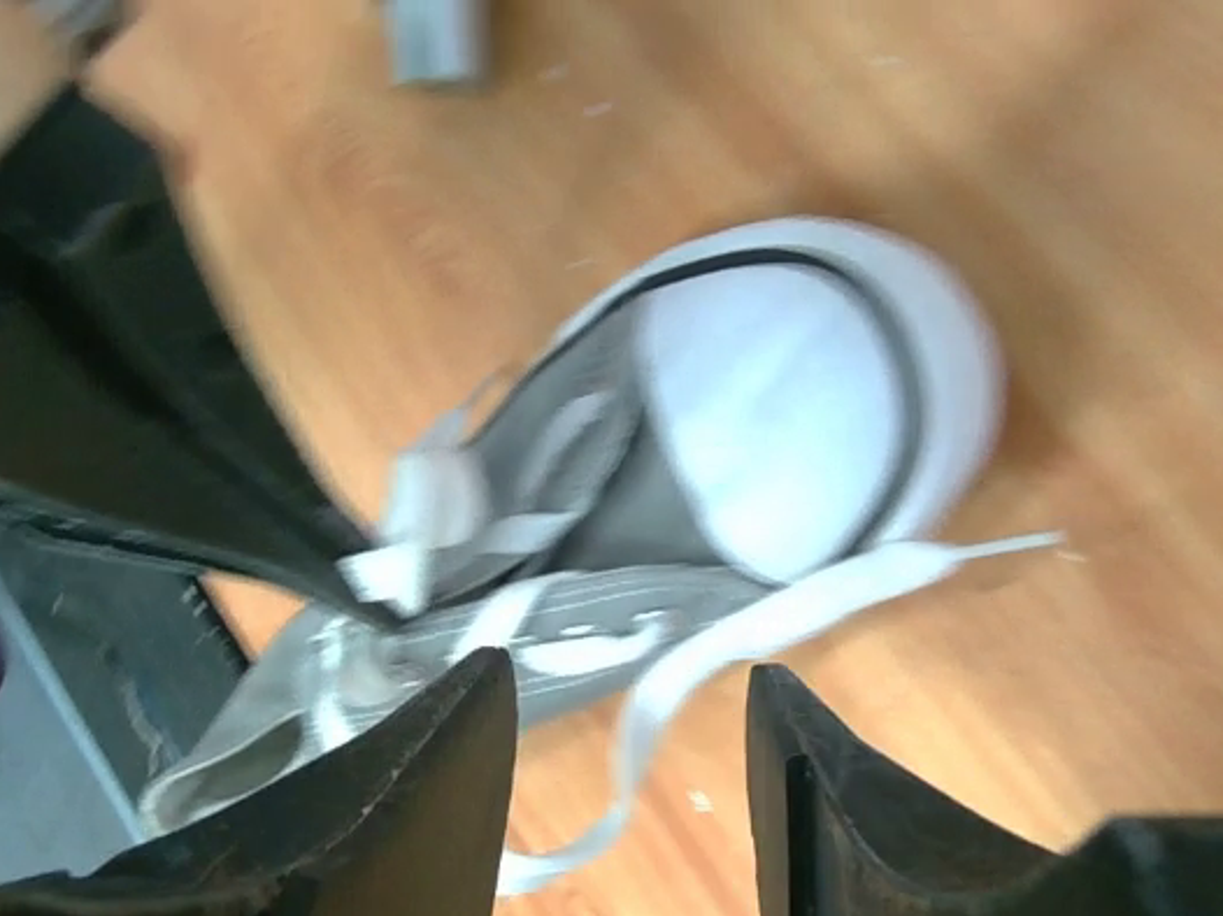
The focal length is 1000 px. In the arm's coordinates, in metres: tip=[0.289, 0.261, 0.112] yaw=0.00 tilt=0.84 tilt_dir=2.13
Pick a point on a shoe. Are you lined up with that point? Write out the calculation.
Shoe: at (687, 501)
Spot straight below the gripper: (788, 594)
Gap right in the image: about -0.021 m
Gap up in the image: about 0.018 m
Image right, in the arm's axes = (cos(yaw), sin(yaw)) = (cos(0.00), sin(0.00)) = (1.000, 0.000)
Image up, in the arm's axes = (-sin(yaw), cos(yaw)) = (0.000, 1.000)
Move = gap right * image right + gap up * image up = -0.021 * (1.000, 0.000) + 0.018 * (0.000, 1.000) = (-0.021, 0.018) m
New position = tip + move = (0.289, 0.261) + (-0.021, 0.018) = (0.268, 0.279) m
Length of the move = sqrt((-0.021)^2 + 0.018^2) = 0.028 m
Lined up (within 0.02 m)? 0.028 >= 0.02, so no
